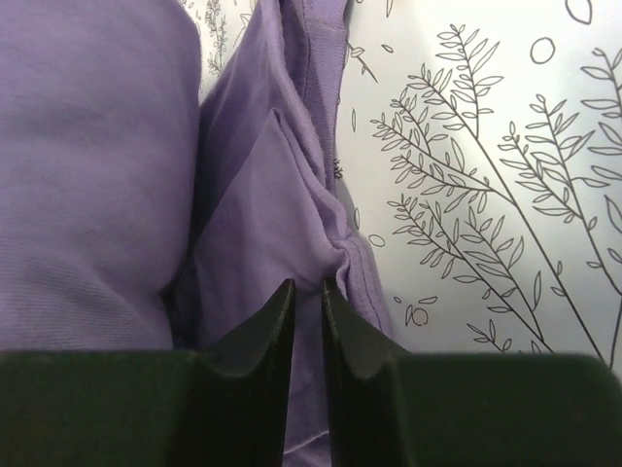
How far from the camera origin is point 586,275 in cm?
9.1

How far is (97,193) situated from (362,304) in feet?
0.303

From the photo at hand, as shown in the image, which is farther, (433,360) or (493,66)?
(493,66)

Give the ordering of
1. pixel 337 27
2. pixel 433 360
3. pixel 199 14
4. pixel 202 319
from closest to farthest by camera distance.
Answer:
pixel 433 360 → pixel 337 27 → pixel 202 319 → pixel 199 14

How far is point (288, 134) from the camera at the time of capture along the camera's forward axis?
150 mm

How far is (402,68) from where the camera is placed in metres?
0.127

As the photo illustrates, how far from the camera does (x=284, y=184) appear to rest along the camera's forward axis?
14.8 cm

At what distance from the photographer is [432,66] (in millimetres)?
119

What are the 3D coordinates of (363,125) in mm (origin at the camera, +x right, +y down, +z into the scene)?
(19, -41, 140)

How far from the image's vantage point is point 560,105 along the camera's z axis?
0.093 meters

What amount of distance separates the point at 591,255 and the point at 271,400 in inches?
3.18

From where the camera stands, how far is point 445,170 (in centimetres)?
11.7

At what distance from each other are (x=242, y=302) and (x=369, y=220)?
2.51 inches

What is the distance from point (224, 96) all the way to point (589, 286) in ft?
0.525

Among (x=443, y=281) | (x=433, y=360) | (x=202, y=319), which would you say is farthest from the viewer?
(x=202, y=319)

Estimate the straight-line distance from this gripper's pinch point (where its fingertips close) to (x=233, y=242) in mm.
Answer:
38

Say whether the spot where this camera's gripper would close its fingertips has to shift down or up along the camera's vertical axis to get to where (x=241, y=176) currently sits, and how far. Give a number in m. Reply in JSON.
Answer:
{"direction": "up", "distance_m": 0.045}

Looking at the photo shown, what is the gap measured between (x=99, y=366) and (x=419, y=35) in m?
0.128

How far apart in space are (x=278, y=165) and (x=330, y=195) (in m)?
0.024

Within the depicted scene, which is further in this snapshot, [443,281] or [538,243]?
[443,281]

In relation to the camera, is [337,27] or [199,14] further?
[199,14]

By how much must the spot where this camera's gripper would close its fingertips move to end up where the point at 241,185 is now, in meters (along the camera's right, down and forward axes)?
(-0.028, -0.041, 0.010)

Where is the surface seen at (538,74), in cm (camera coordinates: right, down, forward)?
(5.8, -4.2, 9.7)

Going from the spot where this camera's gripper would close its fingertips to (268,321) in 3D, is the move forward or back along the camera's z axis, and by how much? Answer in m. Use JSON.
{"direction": "back", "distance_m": 0.050}

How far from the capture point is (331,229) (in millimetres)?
142

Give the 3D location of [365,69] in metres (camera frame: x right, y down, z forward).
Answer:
(0.020, -0.061, 0.138)

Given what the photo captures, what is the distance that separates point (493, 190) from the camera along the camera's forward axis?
0.349 feet
